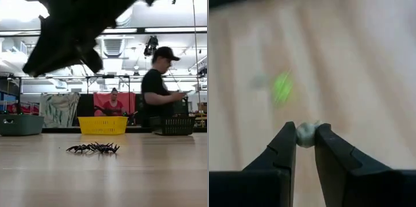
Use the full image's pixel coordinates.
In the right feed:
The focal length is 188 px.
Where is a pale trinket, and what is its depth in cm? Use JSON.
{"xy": [307, 133], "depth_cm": 10.4}
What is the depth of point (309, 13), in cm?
30.7
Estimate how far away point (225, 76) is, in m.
0.27
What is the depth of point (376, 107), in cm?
22.1
